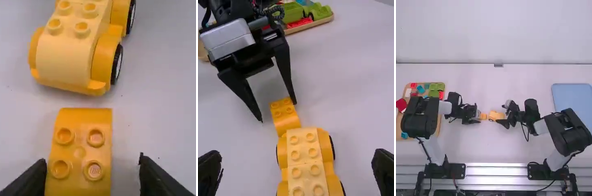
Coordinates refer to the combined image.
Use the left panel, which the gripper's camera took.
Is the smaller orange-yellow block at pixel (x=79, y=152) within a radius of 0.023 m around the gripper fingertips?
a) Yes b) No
a
